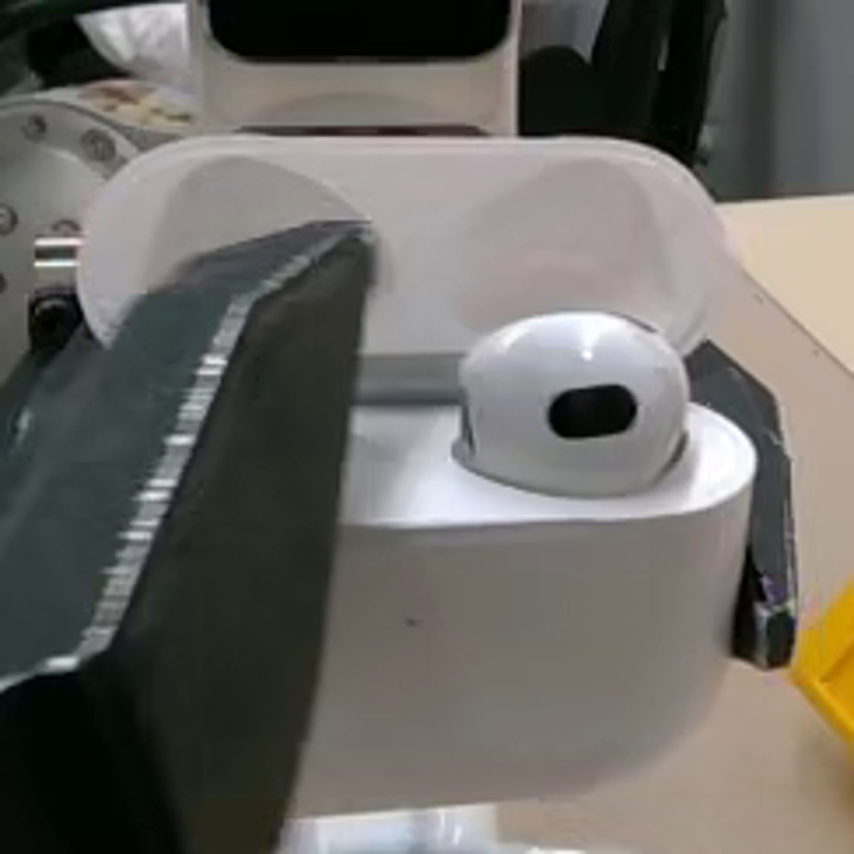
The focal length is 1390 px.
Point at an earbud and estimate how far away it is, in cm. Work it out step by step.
Position in the image: (575, 397)
Edge pixels: (463, 404), (687, 404)
Size in the image = 687 - 463 = 224 px
True size: about 1.9 cm
Distance = focal length * true size / size in the image = 1390 * 1.9 / 224 = 11.8 cm
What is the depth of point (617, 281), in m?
0.127
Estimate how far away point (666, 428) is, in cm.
11.2
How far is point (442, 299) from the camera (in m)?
0.127
